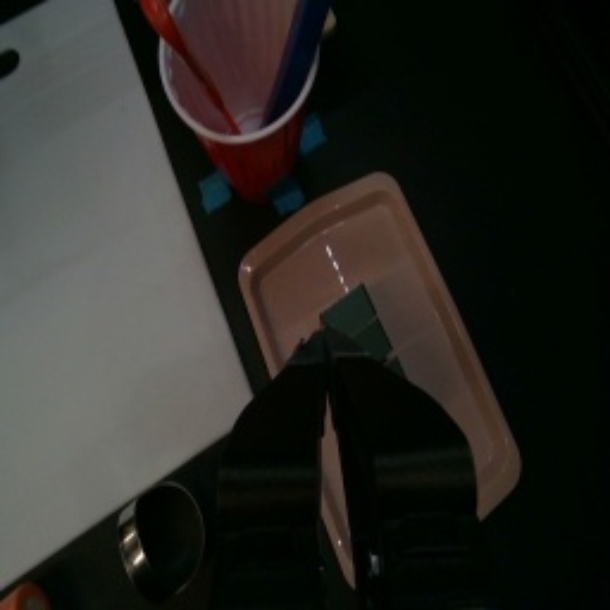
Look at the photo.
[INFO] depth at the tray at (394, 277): 33.0 cm
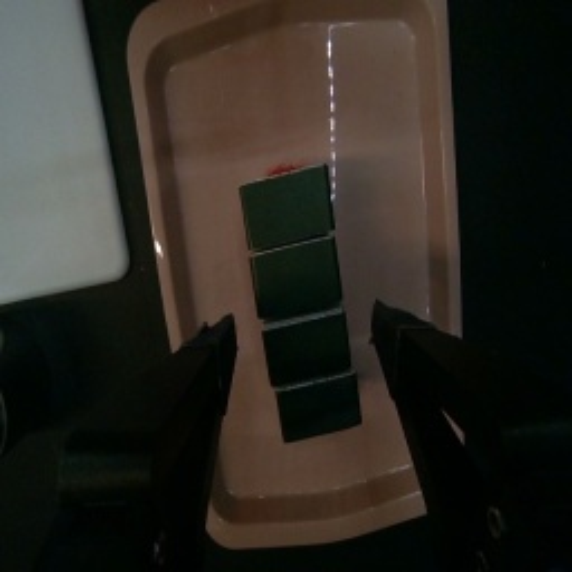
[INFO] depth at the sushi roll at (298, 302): 14.7 cm
